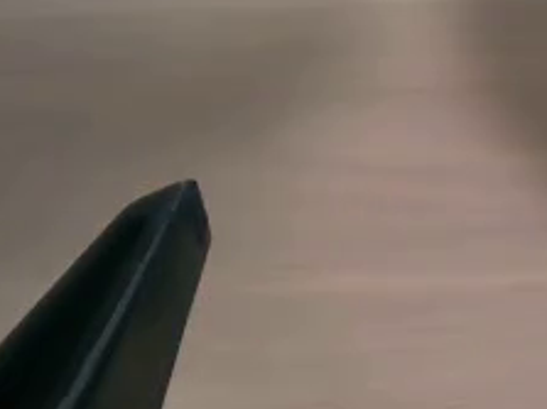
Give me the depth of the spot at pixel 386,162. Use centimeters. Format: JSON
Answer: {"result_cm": 25.1}
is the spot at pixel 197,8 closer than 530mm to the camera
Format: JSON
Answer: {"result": true}
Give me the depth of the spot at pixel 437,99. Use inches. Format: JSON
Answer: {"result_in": 9.9}
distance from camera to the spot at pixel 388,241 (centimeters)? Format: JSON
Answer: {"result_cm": 24.8}
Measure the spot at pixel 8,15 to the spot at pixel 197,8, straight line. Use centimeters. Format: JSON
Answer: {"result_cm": 5.8}
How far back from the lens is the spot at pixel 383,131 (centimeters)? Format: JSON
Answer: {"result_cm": 25.3}
